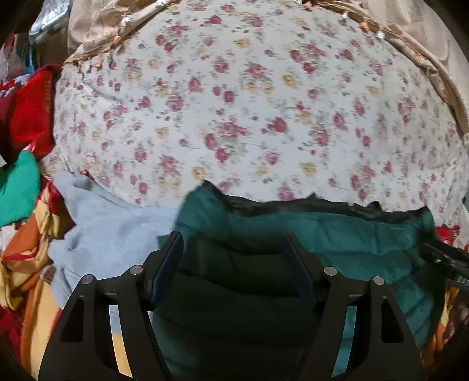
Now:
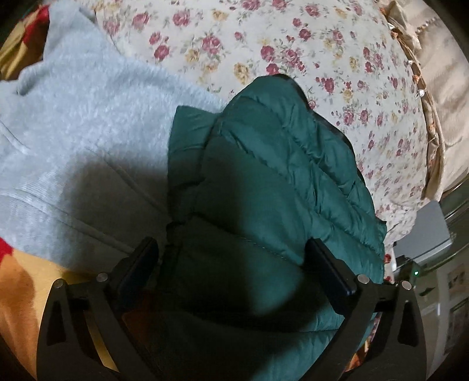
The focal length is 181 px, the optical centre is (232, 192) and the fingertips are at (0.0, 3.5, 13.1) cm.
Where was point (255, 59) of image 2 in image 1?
[203, 154]
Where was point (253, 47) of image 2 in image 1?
[197, 145]
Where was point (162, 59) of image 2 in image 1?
[146, 193]
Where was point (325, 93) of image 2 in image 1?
[281, 136]
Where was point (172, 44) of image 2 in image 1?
[146, 179]
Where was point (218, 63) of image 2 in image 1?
[180, 177]
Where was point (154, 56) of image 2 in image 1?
[140, 193]
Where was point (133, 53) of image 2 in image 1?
[127, 195]
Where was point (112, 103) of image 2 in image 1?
[126, 246]
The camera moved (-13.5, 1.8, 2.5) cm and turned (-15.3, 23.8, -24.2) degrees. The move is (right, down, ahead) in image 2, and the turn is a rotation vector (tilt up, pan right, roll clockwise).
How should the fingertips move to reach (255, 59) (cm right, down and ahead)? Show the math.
Same point in image 1: (203, 154)
Lens distortion: significant, but it mostly cancels in the depth
With the camera's turn undone = (203, 154) rotated by (15.3, -23.8, 24.2) degrees = (145, 59)
Parallax in x = 145 − 255 = -110 px
Pixels from centre = 145 − 232 = -87 px
Depth = (focal length × move right − pixels from centre × move ahead) / parallax = (181 × (-13.5) − (-87) × 2.5) / (-110) = (-2443.5 − (-217.5)) / (-110) = -2226 / (-110) = 20.2 cm
Right of the camera ≈ 3.3 cm
Down from the camera ≈ -18.5 cm
Offset = (right, down, depth) − fingertips = (3.3, -18.5, 20.2) − (0.0, 3.5, 13.1) = (3.3, -22.0, 7.1) cm
Between the fingers? no
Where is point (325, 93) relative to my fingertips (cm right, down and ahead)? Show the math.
Same point in image 1: (281, 136)
Lens distortion: too large to triangulate
Depth by eye ≈ 22.9 cm
Right of the camera ≈ 14.9 cm
Down from the camera ≈ -15.7 cm
Offset = (right, down, depth) − fingertips = (14.9, -15.7, 22.9) − (0.0, 3.5, 13.1) = (14.9, -19.2, 9.8) cm
Between the fingers? no
